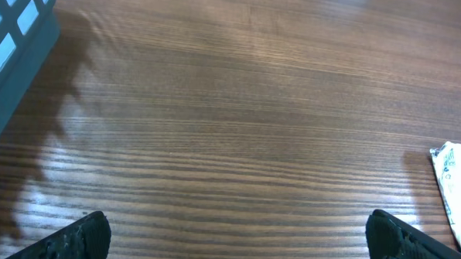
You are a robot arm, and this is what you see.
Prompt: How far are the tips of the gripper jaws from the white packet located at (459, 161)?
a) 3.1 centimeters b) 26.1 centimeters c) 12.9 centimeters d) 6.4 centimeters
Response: b)

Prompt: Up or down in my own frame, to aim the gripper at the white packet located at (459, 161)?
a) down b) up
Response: a)

